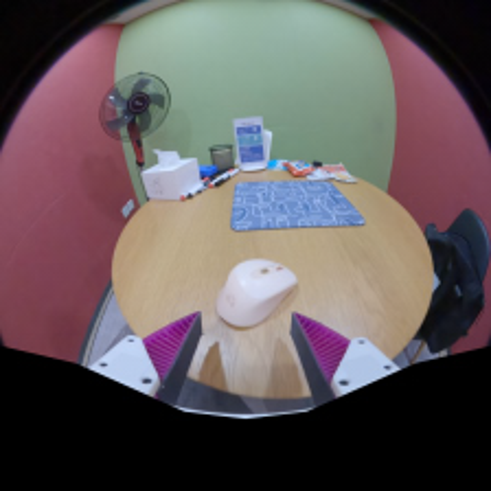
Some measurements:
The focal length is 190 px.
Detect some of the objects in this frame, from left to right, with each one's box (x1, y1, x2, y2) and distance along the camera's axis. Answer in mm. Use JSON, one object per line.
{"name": "white wall socket", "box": [123, 199, 134, 217], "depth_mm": 1457}
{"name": "white tissue box", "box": [142, 153, 202, 199], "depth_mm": 488}
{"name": "white computer mouse", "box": [217, 259, 298, 327], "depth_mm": 216}
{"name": "blue mouse pad", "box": [230, 182, 366, 230], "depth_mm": 446}
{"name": "orange snack packet", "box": [283, 160, 313, 178], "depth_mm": 603}

